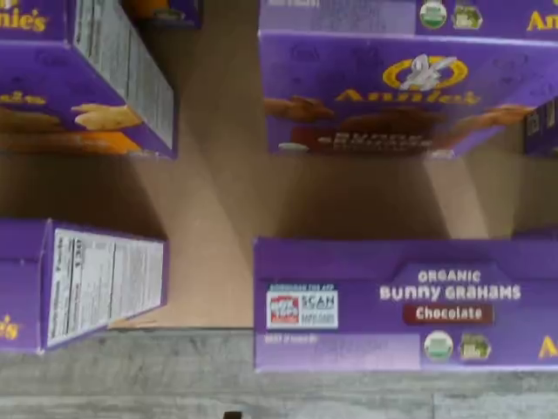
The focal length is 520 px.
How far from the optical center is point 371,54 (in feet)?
0.693

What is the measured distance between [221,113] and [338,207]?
111mm

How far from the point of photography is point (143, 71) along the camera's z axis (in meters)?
0.294

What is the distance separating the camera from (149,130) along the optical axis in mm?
310

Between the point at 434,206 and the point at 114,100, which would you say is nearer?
the point at 114,100

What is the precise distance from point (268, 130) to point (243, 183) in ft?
0.243

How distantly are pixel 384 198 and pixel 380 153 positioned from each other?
0.117 feet

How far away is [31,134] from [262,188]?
15.4cm

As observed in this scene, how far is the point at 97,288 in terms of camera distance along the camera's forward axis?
234 millimetres

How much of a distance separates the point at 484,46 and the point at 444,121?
0.292 feet

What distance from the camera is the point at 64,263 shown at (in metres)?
0.197

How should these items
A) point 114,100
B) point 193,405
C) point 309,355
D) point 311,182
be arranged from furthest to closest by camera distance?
point 193,405 → point 311,182 → point 114,100 → point 309,355

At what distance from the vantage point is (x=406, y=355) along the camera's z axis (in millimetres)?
181

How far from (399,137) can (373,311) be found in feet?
0.555

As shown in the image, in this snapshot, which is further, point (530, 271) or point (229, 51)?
point (229, 51)

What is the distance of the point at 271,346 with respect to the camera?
7.11 inches

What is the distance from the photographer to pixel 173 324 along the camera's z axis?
38.0cm

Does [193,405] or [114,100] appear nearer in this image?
[114,100]

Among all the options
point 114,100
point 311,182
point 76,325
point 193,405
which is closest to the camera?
point 76,325

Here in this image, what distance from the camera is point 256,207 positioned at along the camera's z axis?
15.16 inches

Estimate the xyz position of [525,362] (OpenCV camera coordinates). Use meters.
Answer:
(0.082, 0.049, 0.181)

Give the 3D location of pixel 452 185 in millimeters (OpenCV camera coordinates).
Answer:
(123, -25, 391)

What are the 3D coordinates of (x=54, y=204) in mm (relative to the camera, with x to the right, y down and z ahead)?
(-168, -10, 382)
